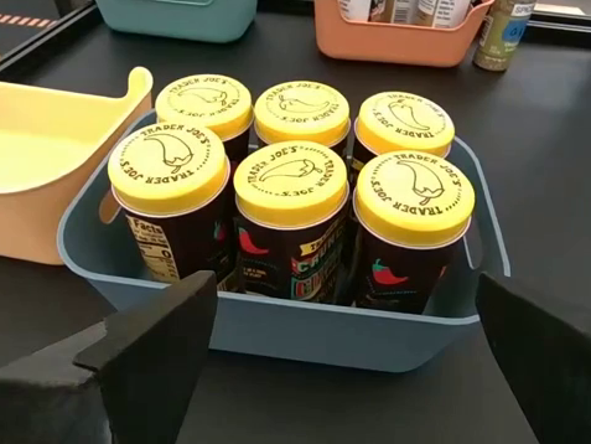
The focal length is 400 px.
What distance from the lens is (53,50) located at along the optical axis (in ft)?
1.555

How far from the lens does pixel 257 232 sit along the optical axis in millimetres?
172

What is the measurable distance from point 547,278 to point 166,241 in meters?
0.251

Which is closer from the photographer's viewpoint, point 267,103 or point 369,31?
point 267,103

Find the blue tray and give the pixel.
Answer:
[281, 324]

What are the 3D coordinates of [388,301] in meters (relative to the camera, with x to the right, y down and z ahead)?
(0.044, 0.038, 0.189)

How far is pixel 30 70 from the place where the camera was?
0.446 meters

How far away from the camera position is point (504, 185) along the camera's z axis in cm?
34.0

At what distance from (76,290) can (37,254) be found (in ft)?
0.102

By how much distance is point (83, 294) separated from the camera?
9.94 inches

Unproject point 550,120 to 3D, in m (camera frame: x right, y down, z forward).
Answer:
(0.272, -0.108, 0.416)

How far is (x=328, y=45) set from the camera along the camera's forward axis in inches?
18.84

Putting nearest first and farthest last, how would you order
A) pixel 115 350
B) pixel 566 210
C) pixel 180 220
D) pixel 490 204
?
pixel 115 350
pixel 180 220
pixel 490 204
pixel 566 210

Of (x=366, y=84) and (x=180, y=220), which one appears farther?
(x=366, y=84)

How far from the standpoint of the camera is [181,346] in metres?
0.086

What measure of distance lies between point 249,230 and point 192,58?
0.381 metres

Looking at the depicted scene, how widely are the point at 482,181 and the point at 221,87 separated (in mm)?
149

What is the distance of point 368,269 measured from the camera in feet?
0.588
